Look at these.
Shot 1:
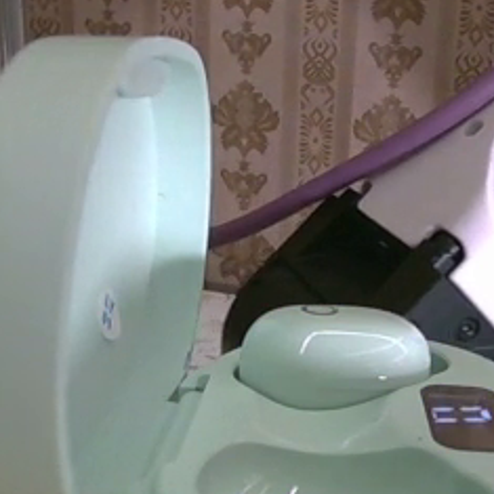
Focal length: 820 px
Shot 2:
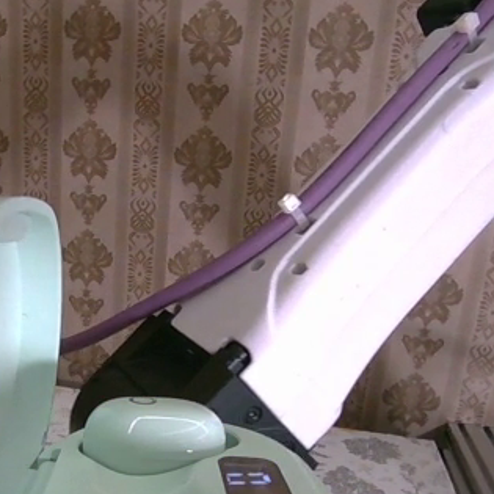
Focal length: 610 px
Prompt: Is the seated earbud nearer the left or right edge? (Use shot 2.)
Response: left

